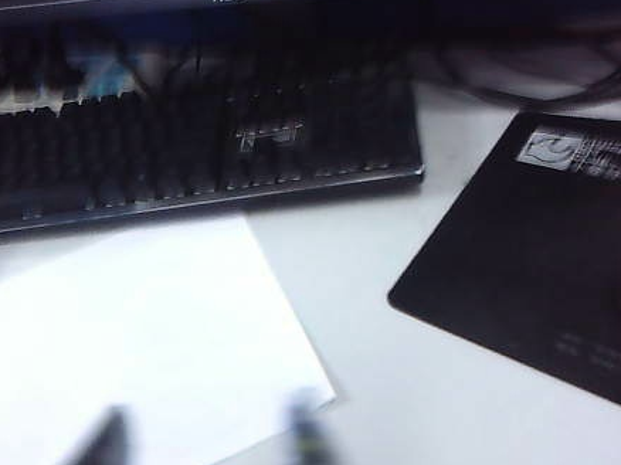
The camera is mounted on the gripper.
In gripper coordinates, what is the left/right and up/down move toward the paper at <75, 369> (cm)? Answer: left: 12 cm, down: 24 cm
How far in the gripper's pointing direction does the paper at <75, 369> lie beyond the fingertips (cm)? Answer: 21 cm
